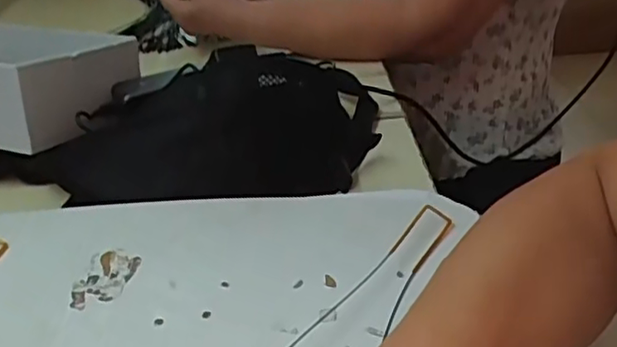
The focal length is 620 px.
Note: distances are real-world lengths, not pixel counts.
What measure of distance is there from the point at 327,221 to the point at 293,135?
0.455ft

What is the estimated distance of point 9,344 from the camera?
336 mm

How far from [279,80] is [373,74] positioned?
0.667ft

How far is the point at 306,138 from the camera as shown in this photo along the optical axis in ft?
1.77

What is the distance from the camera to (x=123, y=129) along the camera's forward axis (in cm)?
49.6

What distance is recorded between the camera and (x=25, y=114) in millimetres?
523

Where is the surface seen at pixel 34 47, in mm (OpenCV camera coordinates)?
(-304, -140, 696)

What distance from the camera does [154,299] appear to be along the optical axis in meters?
0.36

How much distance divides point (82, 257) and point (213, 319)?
0.353 feet

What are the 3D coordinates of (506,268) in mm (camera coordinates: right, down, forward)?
(90, 44, 284)

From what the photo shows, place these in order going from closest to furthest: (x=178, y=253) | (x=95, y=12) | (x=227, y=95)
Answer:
(x=178, y=253) < (x=227, y=95) < (x=95, y=12)

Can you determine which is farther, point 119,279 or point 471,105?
point 471,105

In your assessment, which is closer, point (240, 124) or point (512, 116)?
point (240, 124)

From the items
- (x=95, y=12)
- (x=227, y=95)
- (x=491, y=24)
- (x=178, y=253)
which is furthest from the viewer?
(x=95, y=12)

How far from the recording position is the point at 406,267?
36.9 cm

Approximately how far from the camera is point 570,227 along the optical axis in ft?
0.98

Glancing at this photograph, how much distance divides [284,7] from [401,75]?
189 mm

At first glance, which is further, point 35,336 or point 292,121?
point 292,121

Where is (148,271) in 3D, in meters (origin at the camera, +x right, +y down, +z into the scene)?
(-0.096, 0.059, 0.377)

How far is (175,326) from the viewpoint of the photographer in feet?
1.11

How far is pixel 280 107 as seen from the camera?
52.6 cm

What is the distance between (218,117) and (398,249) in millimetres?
221

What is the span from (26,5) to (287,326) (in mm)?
1108
